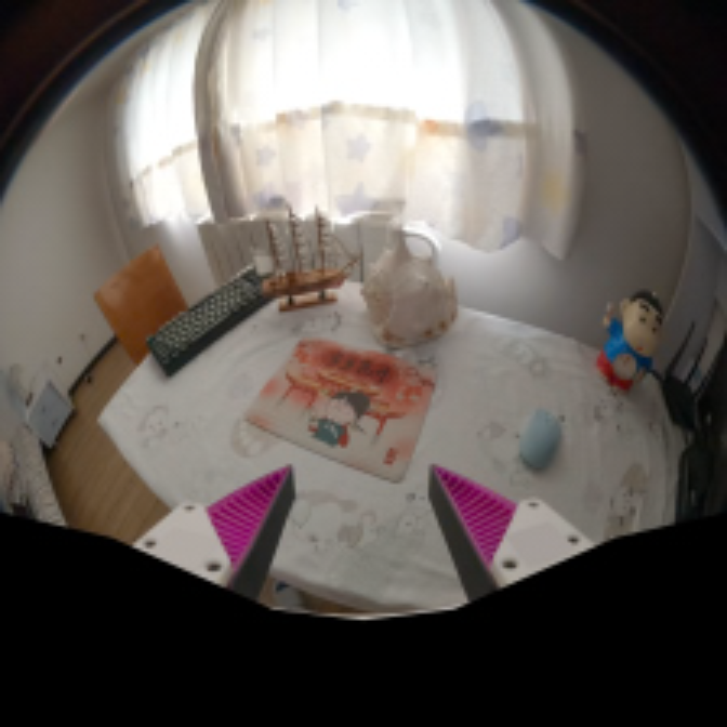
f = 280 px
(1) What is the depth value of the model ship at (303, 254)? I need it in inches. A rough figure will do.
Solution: 21 inches
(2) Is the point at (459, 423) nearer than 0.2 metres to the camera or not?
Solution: no
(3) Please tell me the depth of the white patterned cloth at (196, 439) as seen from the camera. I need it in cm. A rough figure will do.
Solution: 38 centimetres
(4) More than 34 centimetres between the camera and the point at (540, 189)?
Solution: yes
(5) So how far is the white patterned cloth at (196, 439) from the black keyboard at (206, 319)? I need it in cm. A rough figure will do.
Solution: 27 centimetres
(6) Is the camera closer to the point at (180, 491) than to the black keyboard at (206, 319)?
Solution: yes
